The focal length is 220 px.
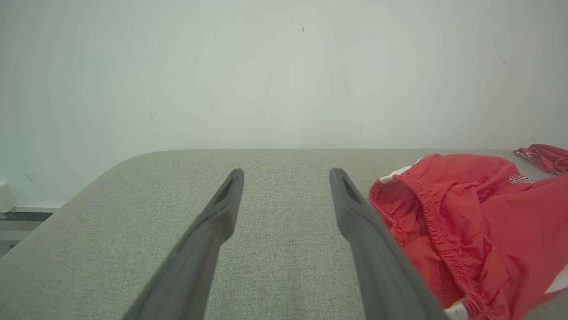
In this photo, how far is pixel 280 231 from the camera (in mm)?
255

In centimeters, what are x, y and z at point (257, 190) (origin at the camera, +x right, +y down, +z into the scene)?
(-4.1, 3.1, 32.3)

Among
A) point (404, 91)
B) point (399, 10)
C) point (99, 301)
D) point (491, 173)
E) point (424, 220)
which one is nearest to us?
point (99, 301)

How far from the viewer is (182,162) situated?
1.350ft

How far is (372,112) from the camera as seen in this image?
61.7 cm

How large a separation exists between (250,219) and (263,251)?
1.98 inches

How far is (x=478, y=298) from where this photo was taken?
162 mm

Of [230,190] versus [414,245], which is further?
[414,245]

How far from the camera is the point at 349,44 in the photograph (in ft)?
1.758

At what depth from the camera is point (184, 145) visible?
24.91 inches

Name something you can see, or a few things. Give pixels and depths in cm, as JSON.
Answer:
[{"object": "shorts", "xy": [470, 222], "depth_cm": 22.7}]

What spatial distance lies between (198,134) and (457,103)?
0.765 meters

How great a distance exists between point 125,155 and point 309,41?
24.48 inches

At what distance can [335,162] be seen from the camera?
40.8cm

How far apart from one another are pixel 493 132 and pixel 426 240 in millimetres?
698

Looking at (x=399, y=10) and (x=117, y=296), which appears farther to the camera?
(x=399, y=10)

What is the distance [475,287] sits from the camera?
17.5 cm

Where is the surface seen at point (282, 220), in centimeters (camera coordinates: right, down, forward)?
(-0.3, 6.4, 27.0)
